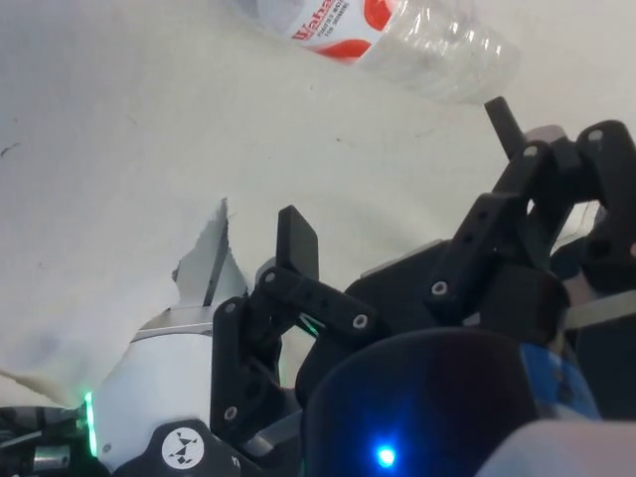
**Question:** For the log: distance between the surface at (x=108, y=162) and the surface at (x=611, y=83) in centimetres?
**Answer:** 40.5

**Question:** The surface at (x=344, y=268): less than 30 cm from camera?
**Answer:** No.

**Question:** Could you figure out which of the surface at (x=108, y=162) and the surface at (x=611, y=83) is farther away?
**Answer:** surface at (x=611, y=83)

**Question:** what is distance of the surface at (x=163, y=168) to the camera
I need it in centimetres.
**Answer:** 44.1

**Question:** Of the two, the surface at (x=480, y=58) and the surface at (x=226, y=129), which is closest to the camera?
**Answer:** surface at (x=480, y=58)

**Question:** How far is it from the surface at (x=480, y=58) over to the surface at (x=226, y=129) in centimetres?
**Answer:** 17.8

